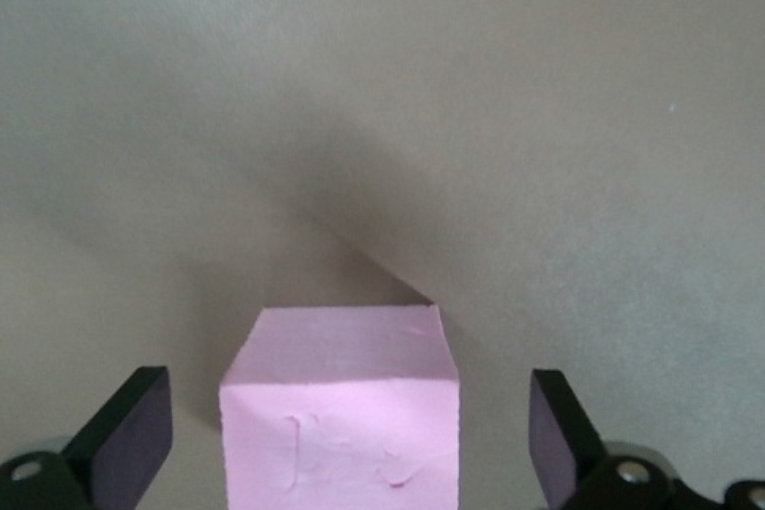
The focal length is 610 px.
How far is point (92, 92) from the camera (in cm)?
20.7
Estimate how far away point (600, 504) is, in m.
0.10
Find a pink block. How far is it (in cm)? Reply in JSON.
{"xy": [339, 398], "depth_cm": 15.6}
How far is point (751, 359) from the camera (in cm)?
22.3
